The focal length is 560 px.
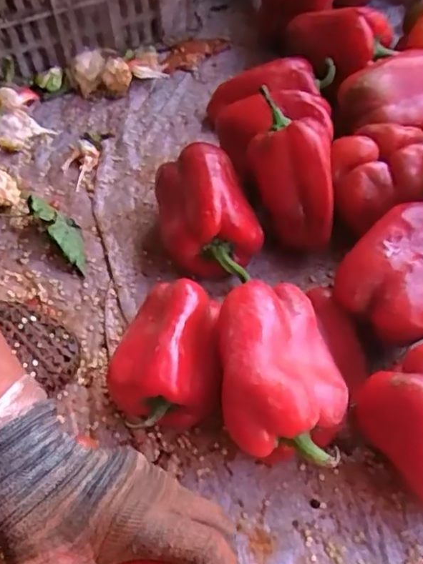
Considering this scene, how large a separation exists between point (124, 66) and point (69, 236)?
0.756 ft

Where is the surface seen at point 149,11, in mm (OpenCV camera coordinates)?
(-73, -318, 670)

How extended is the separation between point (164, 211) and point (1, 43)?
309mm

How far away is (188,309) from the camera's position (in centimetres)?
43.4

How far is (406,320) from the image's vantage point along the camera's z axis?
16.51 inches

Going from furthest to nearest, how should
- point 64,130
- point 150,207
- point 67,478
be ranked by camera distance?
1. point 64,130
2. point 150,207
3. point 67,478

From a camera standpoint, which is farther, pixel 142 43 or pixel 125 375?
pixel 142 43

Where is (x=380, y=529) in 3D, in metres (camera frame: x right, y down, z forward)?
(0.121, 0.178, 0.400)

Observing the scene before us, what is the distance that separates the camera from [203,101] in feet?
2.162

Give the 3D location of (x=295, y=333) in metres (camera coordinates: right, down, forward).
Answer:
(0.061, 0.038, 0.408)

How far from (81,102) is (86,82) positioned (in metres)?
0.023

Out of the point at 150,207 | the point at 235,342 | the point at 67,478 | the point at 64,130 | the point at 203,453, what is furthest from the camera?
the point at 64,130

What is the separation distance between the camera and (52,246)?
539 mm

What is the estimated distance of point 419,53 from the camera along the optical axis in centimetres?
57.1

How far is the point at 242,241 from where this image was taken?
484 mm

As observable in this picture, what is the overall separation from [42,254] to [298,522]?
33.3 cm

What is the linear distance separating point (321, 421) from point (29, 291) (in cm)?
29.5

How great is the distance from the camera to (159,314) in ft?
1.439

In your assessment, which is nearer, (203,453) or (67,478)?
(67,478)

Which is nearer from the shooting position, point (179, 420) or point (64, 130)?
point (179, 420)

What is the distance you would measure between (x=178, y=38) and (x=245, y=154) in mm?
280

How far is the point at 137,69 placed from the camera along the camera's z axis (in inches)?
25.89

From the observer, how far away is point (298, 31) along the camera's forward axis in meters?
0.635
